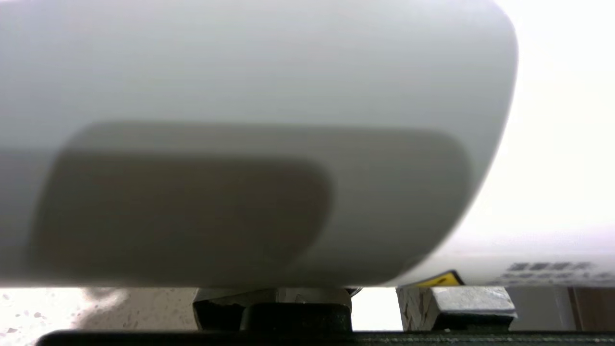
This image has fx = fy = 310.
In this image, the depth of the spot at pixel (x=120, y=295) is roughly 8.7 inches.
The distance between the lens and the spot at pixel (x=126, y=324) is 8.7 inches.
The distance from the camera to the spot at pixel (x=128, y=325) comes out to 8.7 inches.
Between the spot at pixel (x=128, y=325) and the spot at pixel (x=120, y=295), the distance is 0.9 inches.
